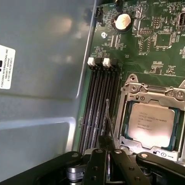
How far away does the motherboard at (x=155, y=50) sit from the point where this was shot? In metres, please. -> 0.167 metres
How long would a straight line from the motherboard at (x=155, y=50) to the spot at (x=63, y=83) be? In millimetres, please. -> 108 millimetres
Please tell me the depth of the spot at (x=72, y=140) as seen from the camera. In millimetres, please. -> 201 millimetres
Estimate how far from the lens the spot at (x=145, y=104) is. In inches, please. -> 6.3 inches
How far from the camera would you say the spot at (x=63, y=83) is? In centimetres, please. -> 16.9 centimetres
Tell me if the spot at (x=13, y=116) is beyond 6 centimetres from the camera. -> yep
